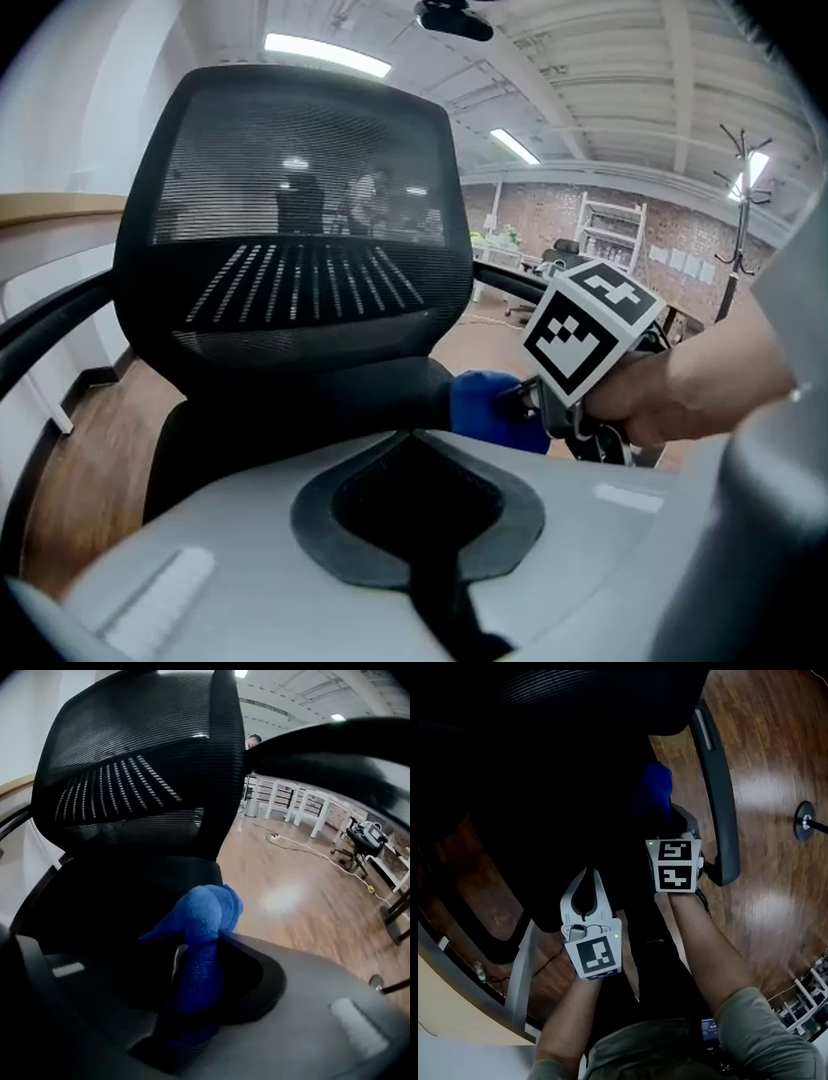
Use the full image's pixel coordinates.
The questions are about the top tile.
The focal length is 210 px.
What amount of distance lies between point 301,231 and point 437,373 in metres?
0.327

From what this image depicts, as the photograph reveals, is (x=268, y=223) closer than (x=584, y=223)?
Yes

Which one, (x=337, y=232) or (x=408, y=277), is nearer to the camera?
(x=337, y=232)

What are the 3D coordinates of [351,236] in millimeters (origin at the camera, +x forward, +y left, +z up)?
(263, 85, 128)

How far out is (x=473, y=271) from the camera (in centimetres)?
34.8

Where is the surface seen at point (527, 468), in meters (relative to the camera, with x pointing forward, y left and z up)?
(0.064, -0.043, -0.051)

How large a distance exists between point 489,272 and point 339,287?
23.5cm

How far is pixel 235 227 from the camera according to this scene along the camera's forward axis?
0.180 m

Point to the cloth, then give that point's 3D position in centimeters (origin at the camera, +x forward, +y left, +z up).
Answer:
(496, 406), at (23.5, -9.9, -9.1)

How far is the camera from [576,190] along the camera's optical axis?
2980mm

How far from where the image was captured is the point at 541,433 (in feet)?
0.636

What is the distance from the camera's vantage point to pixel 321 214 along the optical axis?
0.237m

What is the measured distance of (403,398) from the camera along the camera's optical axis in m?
0.325

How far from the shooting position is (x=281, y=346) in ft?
0.867

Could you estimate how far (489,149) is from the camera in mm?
3303

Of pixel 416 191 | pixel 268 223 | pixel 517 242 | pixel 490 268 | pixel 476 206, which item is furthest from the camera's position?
pixel 476 206

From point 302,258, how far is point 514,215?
5.159 meters

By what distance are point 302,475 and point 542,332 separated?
0.157m
